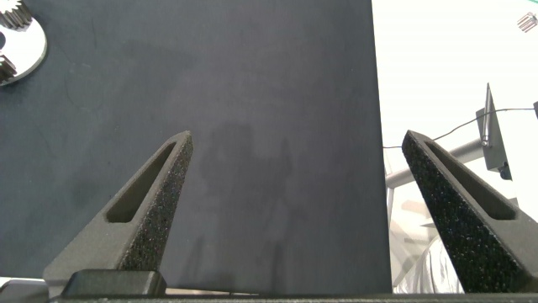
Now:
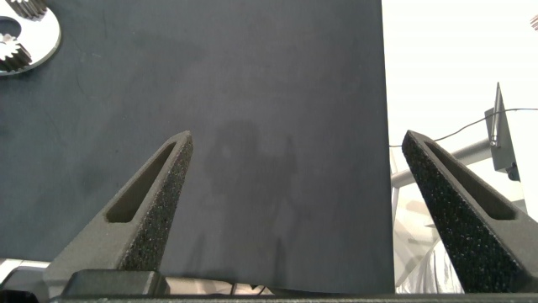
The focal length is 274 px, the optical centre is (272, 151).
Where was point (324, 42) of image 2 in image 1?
[315, 47]
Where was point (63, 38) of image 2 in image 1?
[49, 48]
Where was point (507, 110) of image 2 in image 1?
[497, 111]
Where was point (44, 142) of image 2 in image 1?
[33, 155]
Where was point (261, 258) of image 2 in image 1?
[259, 266]
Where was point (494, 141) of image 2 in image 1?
[486, 141]
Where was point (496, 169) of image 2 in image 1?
[488, 168]
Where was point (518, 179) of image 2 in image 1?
[510, 178]
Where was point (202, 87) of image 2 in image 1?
[194, 95]
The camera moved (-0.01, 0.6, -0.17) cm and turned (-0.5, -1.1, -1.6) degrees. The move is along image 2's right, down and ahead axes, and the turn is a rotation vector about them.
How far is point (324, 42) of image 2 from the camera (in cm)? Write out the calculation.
Same point in image 1: (315, 47)
Lens distortion: small
Corrected for the turn = (315, 47) rotated by (0.5, 1.1, 1.6) degrees = (324, 45)
Parallax in y = 45 - 42 = 3 px, too small to triangulate
Estimated depth: about 51.2 cm
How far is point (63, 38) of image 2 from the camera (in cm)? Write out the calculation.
Same point in image 1: (49, 48)
Lens distortion: small
Corrected for the turn = (49, 48) rotated by (0.5, 1.1, 1.6) degrees = (60, 41)
Parallax in x = 60 - 63 = -3 px, too small to triangulate
Estimated depth: about 40.5 cm
